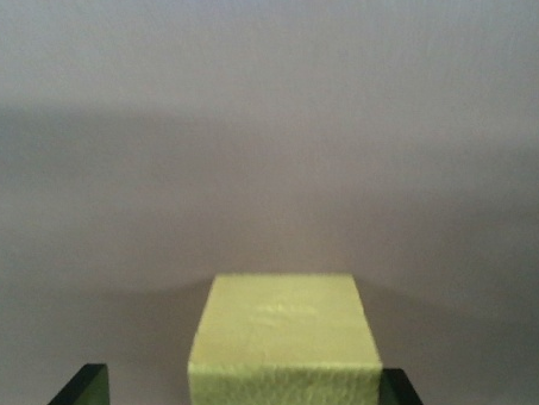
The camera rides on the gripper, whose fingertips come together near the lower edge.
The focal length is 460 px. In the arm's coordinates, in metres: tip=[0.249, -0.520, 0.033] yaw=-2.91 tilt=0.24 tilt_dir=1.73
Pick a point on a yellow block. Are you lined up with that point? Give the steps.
Yellow block: at (282, 385)
Spot straight below the gripper: (244, 391)
Gap right in the image ~ 0.014 m
Gap up in the image ~ 0.018 m
Image right, in the arm's axes = (cos(yaw), sin(yaw)) = (cos(-2.91), sin(-2.91)) = (-0.973, -0.230)
Image up, in the arm's axes = (-sin(yaw), cos(yaw)) = (0.230, -0.973)
Move = gap right * image right + gap up * image up = 0.014 * (-0.973, -0.230) + 0.018 * (0.230, -0.973) = (-0.009, -0.021) m
Goal = tip + move = (0.249, -0.520) + (-0.009, -0.021) = (0.240, -0.541) m
Length of the move = sqrt((-0.009)**2 + (-0.021)**2) = 0.023 m
Lined up (within 0.02 m)? 0.023 >= 0.02, so no
